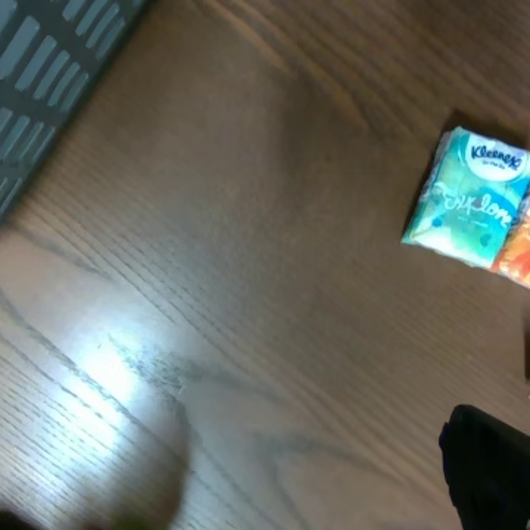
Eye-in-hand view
Measured across, the teal tissue pack near (483, 170) comes to 0.055 metres.
In camera coordinates, the teal tissue pack near (483, 170) has a depth of 0.281 metres.
